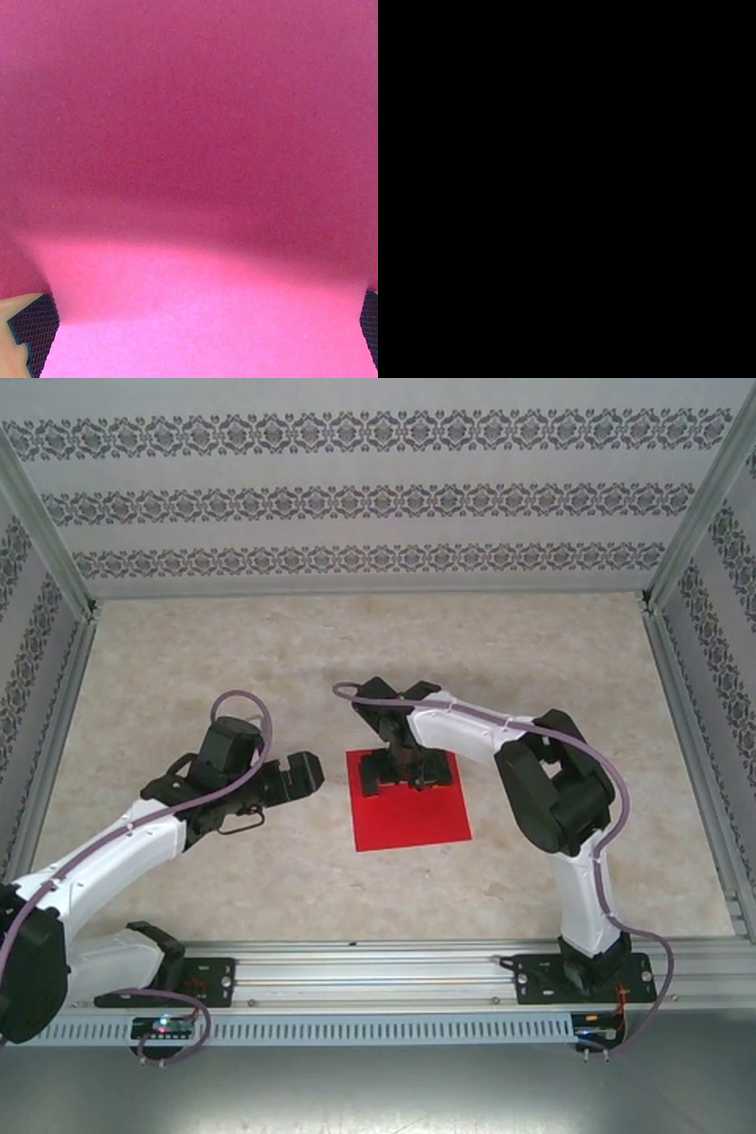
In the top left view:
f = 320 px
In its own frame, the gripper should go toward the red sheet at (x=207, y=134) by 1 millimetre to the left and 51 millimetres up.
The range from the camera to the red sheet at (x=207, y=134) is 73 millimetres.
